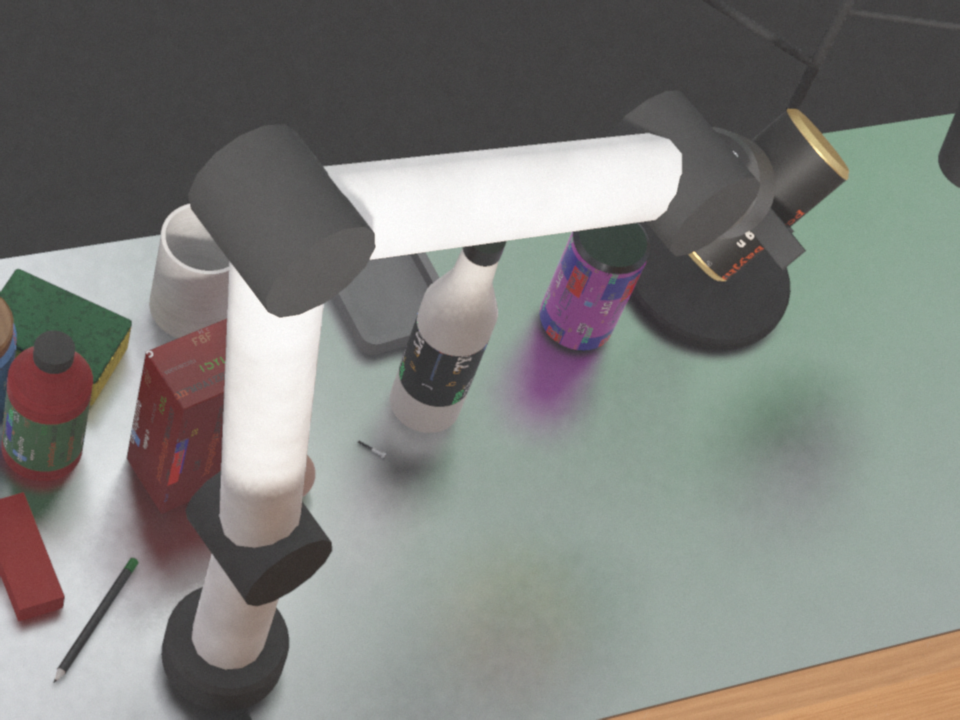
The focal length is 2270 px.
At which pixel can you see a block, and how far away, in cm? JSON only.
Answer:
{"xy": [26, 562], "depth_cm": 170.0}

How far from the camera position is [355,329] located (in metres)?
1.89

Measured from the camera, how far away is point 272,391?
1.33 metres

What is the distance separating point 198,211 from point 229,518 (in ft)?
1.11

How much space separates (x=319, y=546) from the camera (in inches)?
60.45

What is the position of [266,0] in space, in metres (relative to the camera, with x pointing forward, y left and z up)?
(3.191, 0.300, 0.505)

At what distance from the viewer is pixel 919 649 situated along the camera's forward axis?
1242mm

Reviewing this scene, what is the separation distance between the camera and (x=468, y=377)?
5.941 ft

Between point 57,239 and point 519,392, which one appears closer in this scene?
point 519,392

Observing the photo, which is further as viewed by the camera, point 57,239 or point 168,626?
point 57,239

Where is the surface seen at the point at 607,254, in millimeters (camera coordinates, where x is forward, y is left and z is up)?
(1853, -104, 86)

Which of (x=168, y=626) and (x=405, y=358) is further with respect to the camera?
(x=405, y=358)

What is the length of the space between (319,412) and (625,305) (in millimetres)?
278

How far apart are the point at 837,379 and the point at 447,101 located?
128.1 centimetres

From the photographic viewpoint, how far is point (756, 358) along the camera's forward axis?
6.509 feet

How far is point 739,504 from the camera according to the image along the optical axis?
189.5 cm

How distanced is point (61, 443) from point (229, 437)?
0.36 metres

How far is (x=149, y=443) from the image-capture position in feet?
5.68

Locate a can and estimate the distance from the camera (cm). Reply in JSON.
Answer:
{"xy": [593, 284], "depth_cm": 186.4}
